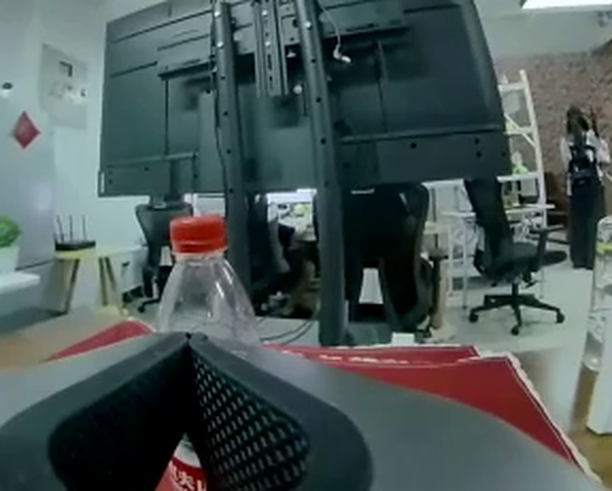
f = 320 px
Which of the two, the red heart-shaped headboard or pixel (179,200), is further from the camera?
Can't see any red heart-shaped headboard
red diamond-shaped sign visible? (yes/no)
Yes
